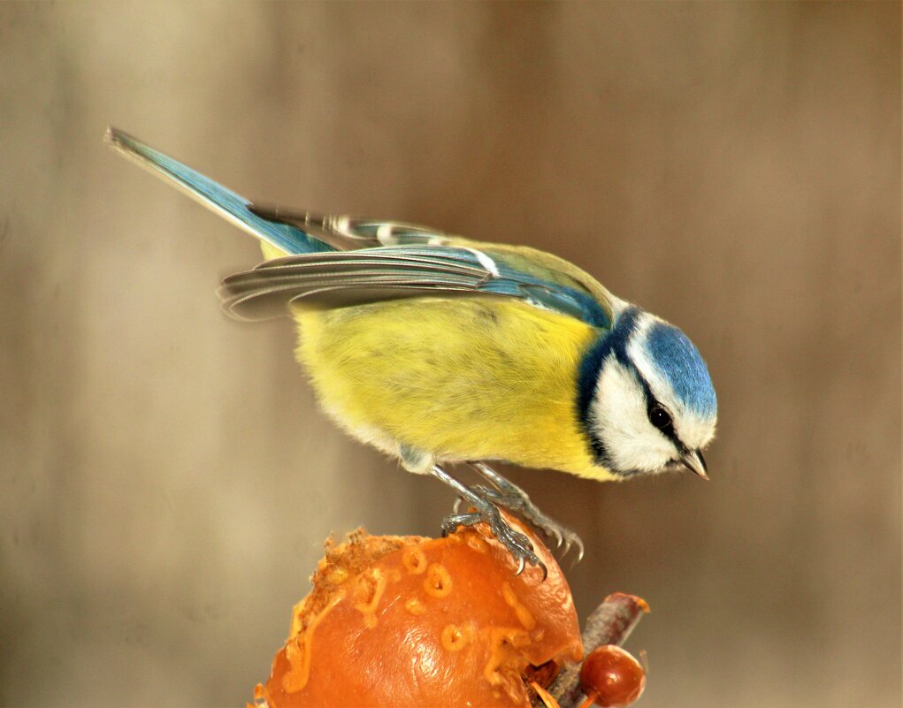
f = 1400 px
Query: In terms of distance to the camera, which is greater: the round orange object near (424, 627) or the small bird near (468, 354)?
Result: Between the round orange object near (424, 627) and the small bird near (468, 354), the greater distance from the camera belongs to the small bird.
Query: How far away from the viewer does the point at (56, 504) sit?
Result: Looking through the camera, the point at (56, 504) is about 33.4 cm away.
Query: How much farther off is the point at (142, 285) than the point at (672, 383)?
Result: The depth of the point at (142, 285) exceeds that of the point at (672, 383) by 11.4 cm.
Query: How much distance lies between the small bird near (468, 354) and the round orange object near (424, 627), point to point?
Result: Taking depth into account, the small bird near (468, 354) and the round orange object near (424, 627) are 6.4 cm apart.
Query: distance from camera to the point at (34, 140)?
Result: The distance between the camera and the point at (34, 140) comes out to 32.3 cm.
Query: Roughly how far is the point at (672, 383) from the point at (56, 504) in the actual scene?
Result: The distance of the point at (672, 383) from the point at (56, 504) is about 17.3 cm.
